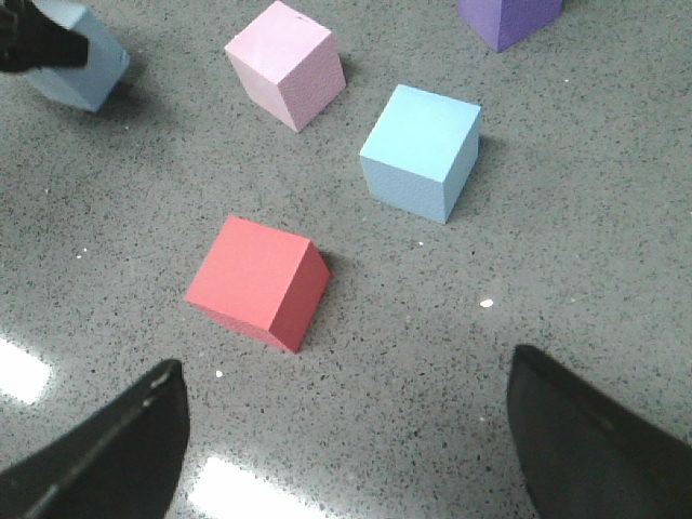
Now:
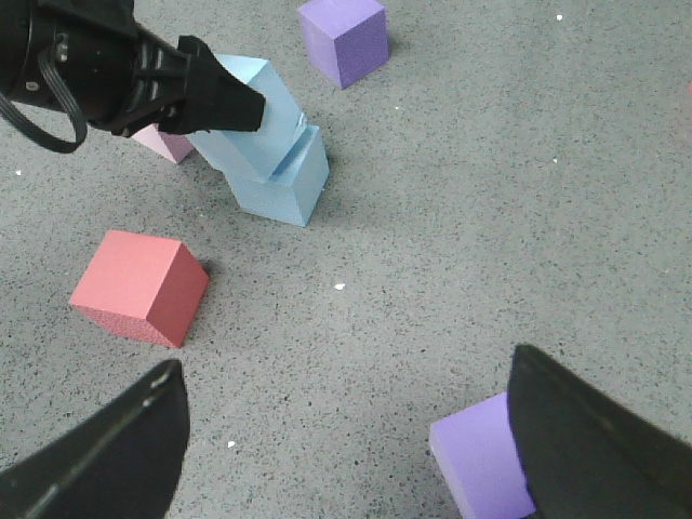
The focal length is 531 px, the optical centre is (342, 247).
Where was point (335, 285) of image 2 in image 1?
[480, 302]
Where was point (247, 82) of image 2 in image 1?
moved
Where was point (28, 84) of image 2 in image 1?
moved
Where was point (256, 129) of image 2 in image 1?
moved
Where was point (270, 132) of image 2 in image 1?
moved
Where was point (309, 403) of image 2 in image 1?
[444, 444]
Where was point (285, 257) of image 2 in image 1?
[420, 260]
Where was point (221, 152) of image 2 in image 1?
moved
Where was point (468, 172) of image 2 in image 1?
[660, 173]
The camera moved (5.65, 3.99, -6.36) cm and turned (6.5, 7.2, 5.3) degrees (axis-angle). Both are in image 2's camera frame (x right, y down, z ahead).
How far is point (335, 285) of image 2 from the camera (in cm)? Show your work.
In image 1: (480, 302)
Lens distortion: small
With the camera's turn undone = (480, 302) rotated by (-6.5, -7.2, -5.3) degrees = (420, 352)
Shift in x = 420 - 335 = 85 px
Pixels from centre = 420 - 342 = 78 px
Depth = (focal length * move right - pixels from centre * move ahead) / shift = (531 * 5.65 - 78 * (-6.36)) / 85 = (3000.15 - (-496.08)) / 85 = 3496.23 / 85 = 41.1 cm
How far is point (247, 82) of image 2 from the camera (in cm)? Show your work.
In image 1: it moved, so can't triangulate
Estimated depth: about 33.3 cm
